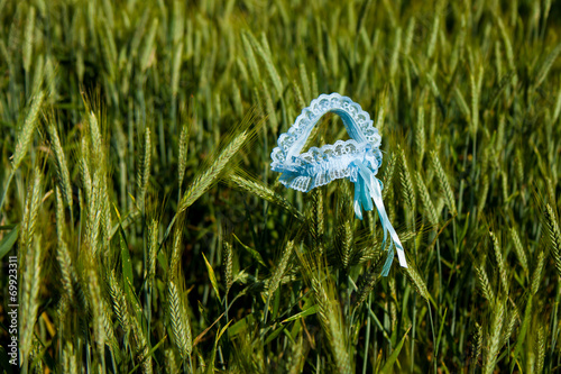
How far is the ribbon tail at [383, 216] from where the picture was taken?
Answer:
Close to 80.8 centimeters.
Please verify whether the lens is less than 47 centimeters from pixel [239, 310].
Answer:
no
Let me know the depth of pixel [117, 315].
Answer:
It's about 81.8 centimeters away.
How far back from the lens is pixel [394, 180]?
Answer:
It's roughly 92.9 centimeters from the lens.
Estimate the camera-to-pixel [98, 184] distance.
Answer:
Estimated at 83.3 centimeters.
